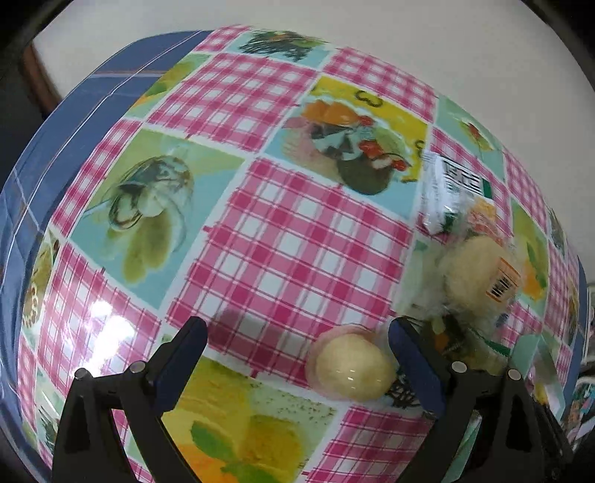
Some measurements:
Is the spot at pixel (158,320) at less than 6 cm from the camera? Nope
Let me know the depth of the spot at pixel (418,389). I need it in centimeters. About 7.3 cm
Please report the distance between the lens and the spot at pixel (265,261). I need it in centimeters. About 13.3 cm
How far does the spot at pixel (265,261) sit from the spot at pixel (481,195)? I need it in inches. About 6.6 in
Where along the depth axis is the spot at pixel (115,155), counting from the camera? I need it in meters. About 0.141 m
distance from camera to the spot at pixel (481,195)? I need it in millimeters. About 128 mm
